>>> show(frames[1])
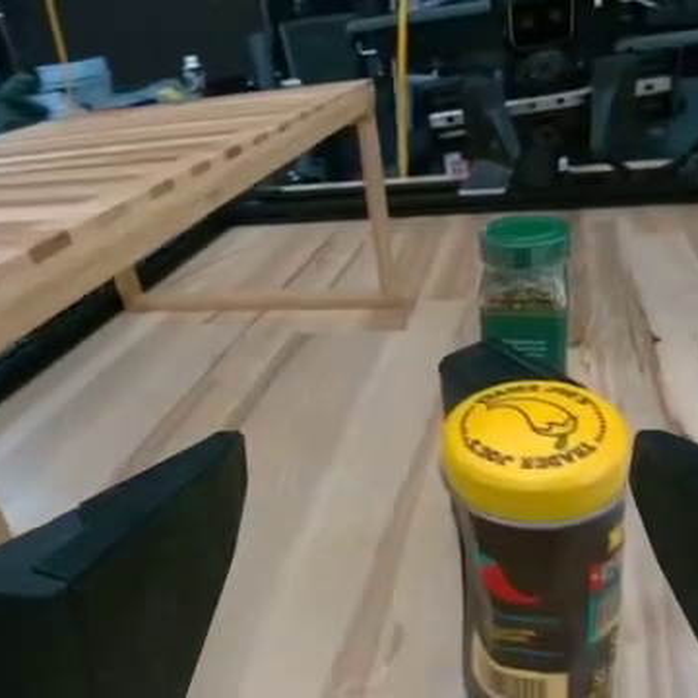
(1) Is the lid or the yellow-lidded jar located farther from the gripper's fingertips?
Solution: The lid
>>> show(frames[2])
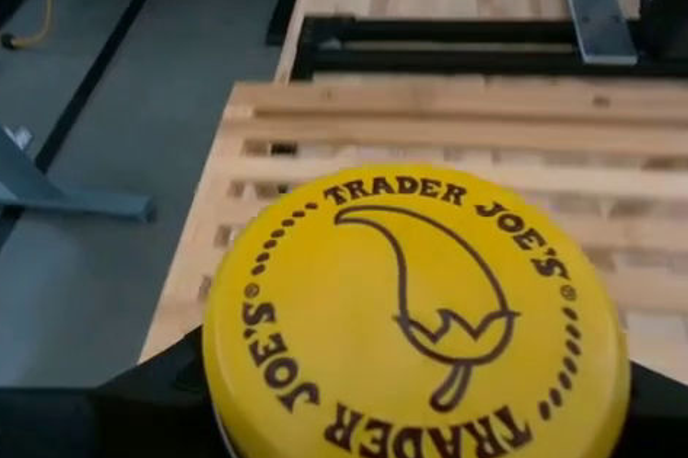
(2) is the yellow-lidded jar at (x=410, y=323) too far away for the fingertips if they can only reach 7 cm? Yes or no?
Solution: No
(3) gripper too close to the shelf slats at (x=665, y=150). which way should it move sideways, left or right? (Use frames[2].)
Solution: Left
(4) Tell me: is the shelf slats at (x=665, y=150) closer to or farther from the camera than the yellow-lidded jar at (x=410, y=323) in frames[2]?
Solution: Farther
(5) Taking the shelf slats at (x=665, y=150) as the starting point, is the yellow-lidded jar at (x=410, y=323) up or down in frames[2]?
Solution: Down
